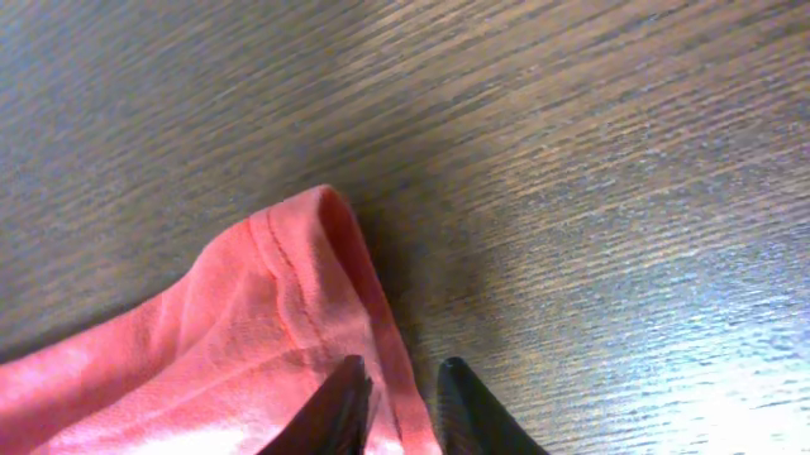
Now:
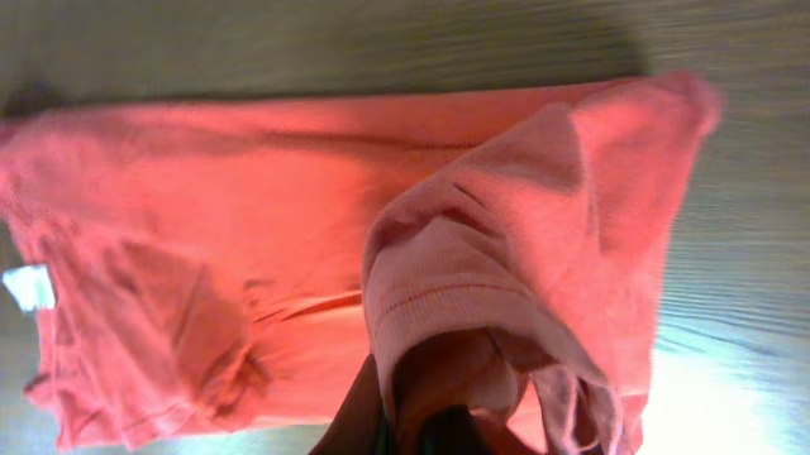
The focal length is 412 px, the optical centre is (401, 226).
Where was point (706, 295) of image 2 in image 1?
out of view
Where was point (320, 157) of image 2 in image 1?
out of view
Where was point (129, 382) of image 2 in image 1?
out of view
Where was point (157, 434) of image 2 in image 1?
out of view
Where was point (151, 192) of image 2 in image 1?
out of view
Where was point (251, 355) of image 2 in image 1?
out of view
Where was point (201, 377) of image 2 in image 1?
out of view
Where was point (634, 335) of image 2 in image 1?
out of view
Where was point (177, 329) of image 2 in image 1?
out of view
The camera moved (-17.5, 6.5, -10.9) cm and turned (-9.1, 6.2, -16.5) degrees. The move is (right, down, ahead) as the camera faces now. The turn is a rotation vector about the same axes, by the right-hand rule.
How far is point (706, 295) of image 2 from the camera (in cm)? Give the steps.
Match in image 1: out of view, so can't triangulate
Depth by eye ≈ 23.5 cm
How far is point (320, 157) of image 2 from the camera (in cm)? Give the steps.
Match in image 1: out of view, so can't triangulate
Depth by eye ≈ 26.4 cm
